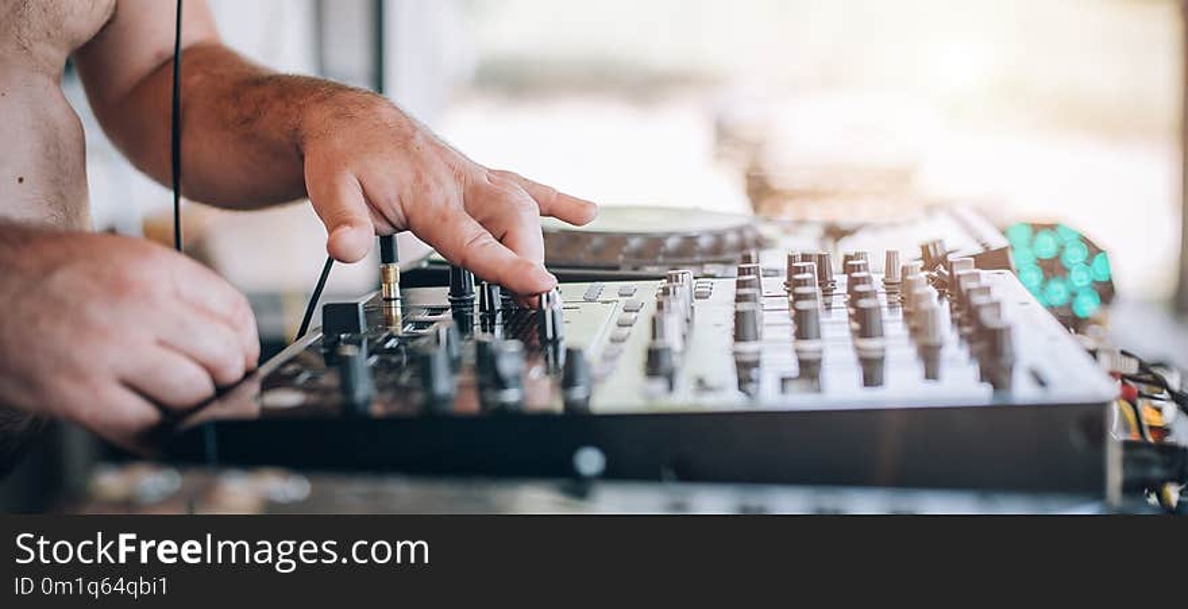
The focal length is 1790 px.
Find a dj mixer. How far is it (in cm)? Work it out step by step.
Location: (694, 382)
Edges: (188, 423), (1106, 376)
Size in pixels = √((1106 - 188)² + (423 - 376)²) = 919 px
True size ≈ 38.0 cm
Depth = focal length × true size / size in pixels = 1790 × 38.0 / 919 = 74.0 cm
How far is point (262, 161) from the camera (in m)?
1.071
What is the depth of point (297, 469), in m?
0.727
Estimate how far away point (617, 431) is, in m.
0.714
